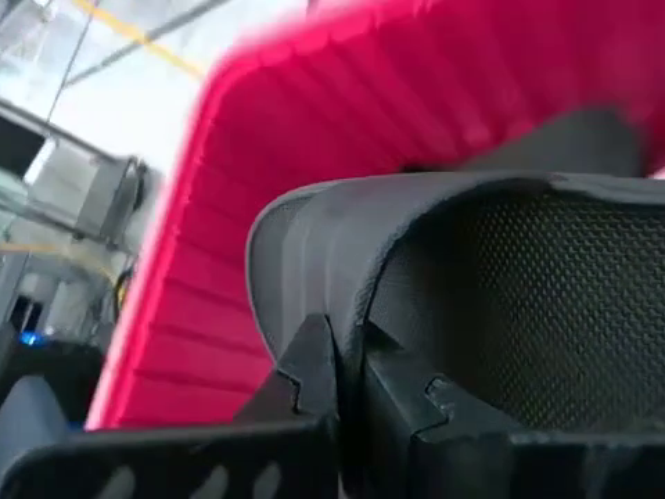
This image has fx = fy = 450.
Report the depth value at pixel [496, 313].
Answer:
15.7cm
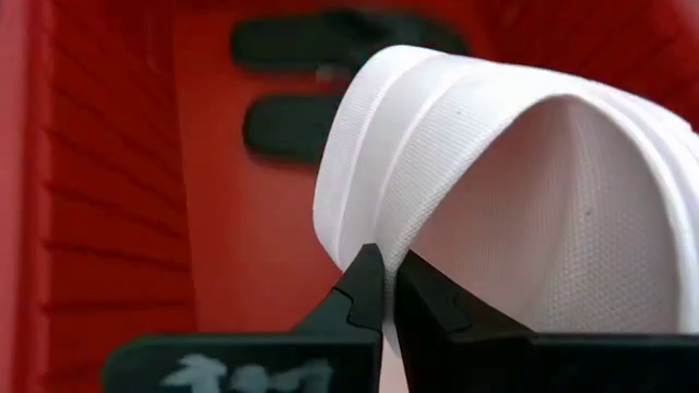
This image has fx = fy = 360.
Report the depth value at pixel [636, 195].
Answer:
9.1cm
